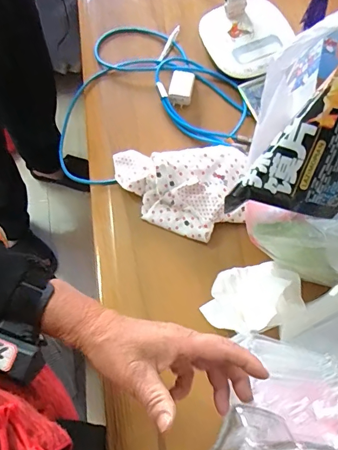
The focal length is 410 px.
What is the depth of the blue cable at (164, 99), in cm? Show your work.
Opposite edges: (60, 133), (249, 110)
Real size: about 32.0 cm
Apparent size = sqrt((249 - 60)^2 + (133 - 110)^2) = 190 px
Distance = focal length * real size / apparent size = 410 * 32.0 / 190 = 69.1 cm
